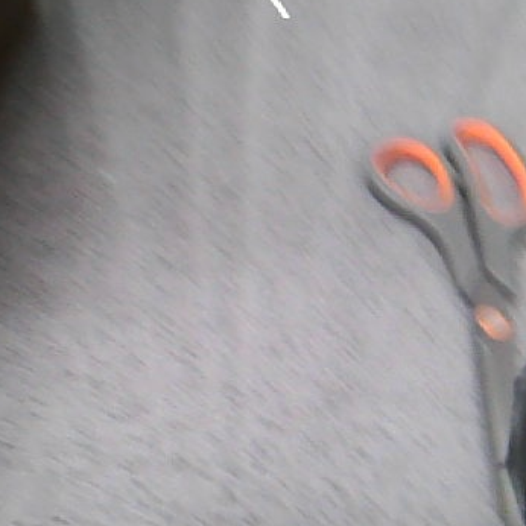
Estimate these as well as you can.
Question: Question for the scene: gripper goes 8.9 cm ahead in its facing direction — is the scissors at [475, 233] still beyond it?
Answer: yes

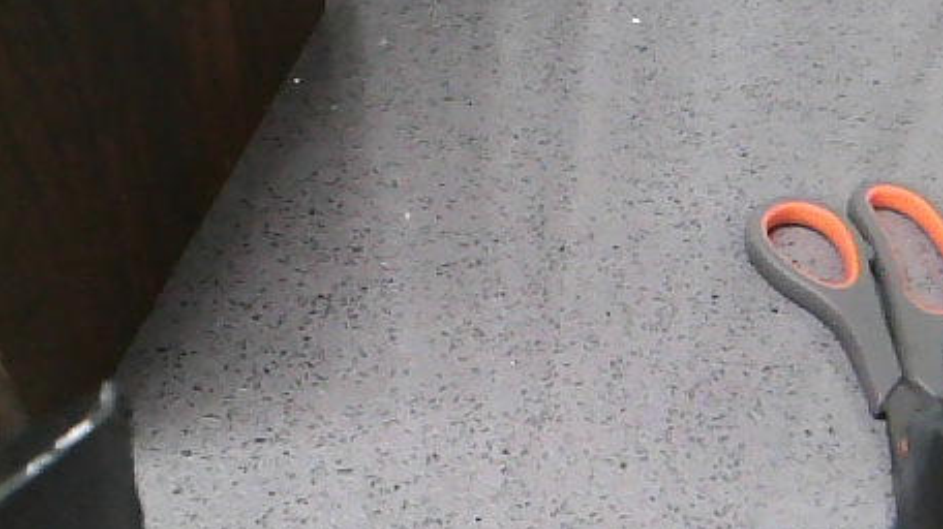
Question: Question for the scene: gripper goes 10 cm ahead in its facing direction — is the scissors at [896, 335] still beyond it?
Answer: yes

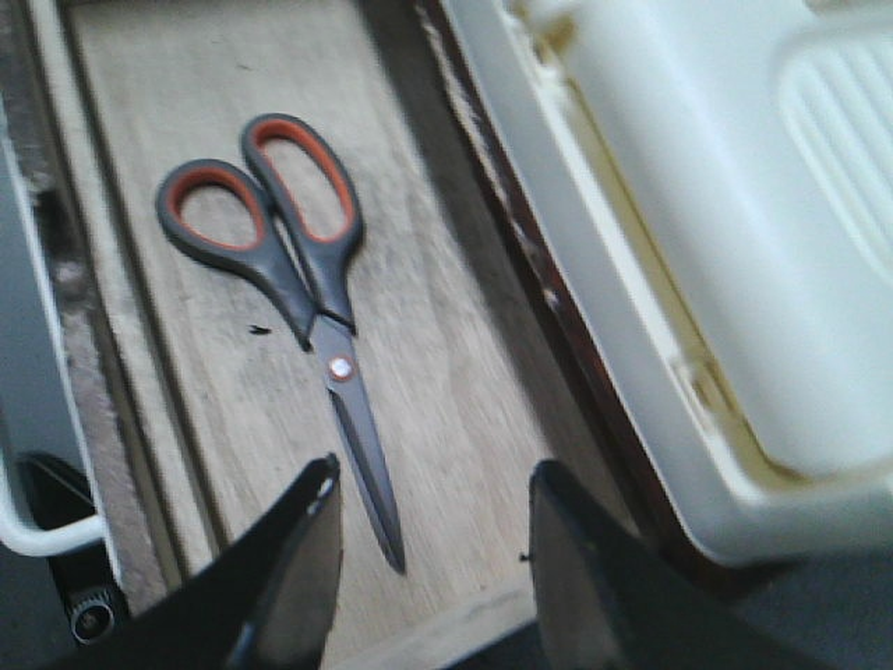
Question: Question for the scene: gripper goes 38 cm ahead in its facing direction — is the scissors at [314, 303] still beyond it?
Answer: no

